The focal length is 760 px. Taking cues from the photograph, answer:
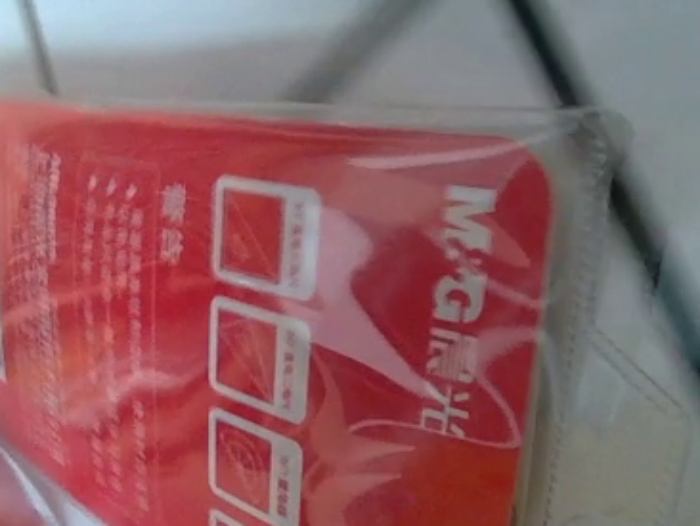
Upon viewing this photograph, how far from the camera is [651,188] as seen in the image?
0.075 metres

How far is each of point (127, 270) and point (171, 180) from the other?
1.8 cm

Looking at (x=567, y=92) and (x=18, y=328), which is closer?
(x=567, y=92)

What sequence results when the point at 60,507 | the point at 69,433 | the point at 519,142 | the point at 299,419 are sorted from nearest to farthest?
the point at 519,142 → the point at 299,419 → the point at 69,433 → the point at 60,507

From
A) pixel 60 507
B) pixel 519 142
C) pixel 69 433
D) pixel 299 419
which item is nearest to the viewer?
pixel 519 142

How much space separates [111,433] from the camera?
128mm

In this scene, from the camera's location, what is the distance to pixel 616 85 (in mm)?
78

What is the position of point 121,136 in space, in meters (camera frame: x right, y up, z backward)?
(-0.035, 0.019, -0.117)

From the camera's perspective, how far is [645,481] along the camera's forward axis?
74 millimetres

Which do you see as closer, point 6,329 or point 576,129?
point 576,129

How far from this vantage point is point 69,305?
0.133 metres

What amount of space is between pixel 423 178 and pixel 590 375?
0.027 meters

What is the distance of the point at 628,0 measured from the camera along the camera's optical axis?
7.7 cm

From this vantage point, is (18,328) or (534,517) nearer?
(534,517)

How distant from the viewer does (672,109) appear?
0.242ft

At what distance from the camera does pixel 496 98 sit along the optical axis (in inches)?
3.44

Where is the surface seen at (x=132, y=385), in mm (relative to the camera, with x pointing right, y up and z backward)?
(-35, -20, -121)

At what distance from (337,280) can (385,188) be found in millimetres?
12

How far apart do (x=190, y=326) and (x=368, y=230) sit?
0.036 m

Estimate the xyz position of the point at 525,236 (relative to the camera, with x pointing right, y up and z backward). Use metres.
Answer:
(0.017, 0.003, -0.074)

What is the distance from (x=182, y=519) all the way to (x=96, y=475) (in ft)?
0.094

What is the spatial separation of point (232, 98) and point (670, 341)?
0.077 metres

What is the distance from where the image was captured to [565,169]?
3.08 inches
